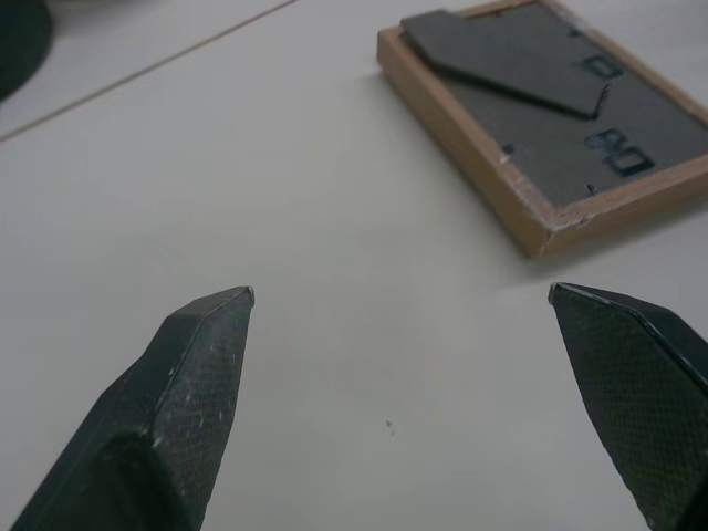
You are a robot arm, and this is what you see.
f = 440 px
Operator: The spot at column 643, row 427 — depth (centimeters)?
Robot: 7.0 cm
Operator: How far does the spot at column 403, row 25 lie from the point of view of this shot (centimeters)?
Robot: 24.5 cm
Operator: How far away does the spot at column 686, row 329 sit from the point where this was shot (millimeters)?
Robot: 68 mm
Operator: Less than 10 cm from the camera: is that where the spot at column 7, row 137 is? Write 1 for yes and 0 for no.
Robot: 0
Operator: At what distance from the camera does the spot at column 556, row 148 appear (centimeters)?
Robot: 19.9 cm
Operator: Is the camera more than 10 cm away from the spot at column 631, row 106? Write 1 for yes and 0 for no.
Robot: 1
